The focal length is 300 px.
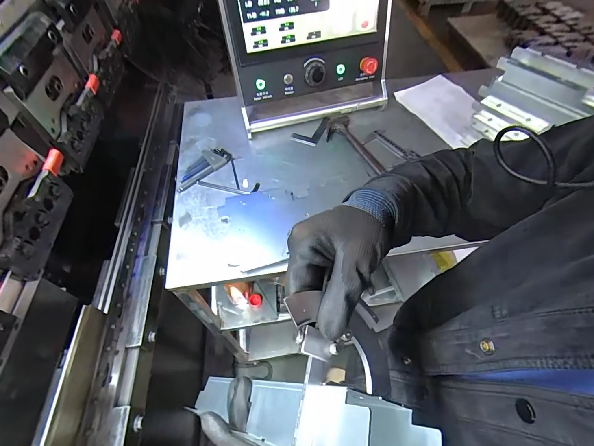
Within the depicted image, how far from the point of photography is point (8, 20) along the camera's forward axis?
0.395 metres

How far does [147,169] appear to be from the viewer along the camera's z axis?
79.4 centimetres

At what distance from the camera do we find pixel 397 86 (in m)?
0.960

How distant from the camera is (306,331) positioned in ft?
0.754

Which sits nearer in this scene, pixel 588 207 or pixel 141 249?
pixel 588 207

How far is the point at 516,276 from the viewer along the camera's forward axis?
0.252 meters

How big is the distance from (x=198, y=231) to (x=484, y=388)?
0.610 metres

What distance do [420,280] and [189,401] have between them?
42.76 inches

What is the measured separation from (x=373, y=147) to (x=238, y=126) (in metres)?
0.391

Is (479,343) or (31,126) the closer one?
(479,343)

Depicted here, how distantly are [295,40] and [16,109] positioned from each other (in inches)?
23.50

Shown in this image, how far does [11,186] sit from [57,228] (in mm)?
84

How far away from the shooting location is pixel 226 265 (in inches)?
24.90

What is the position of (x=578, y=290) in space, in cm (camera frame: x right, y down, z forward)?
(18.2, 4.3, 19.4)

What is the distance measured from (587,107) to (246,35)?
75.1cm

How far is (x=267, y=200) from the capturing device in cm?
71.8

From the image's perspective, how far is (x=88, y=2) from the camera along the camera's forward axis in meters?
0.558

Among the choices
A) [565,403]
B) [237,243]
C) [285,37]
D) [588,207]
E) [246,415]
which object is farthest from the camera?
[285,37]

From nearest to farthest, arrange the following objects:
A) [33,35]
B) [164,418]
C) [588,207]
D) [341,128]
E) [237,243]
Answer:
1. [588,207]
2. [33,35]
3. [237,243]
4. [341,128]
5. [164,418]

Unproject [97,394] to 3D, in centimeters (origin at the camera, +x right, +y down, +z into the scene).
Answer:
(-34.4, 29.5, 51.6)

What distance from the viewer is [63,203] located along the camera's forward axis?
0.450m

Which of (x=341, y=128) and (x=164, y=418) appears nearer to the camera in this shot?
(x=341, y=128)

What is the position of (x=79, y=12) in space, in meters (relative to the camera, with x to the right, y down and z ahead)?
(-0.384, -0.370, 0.527)
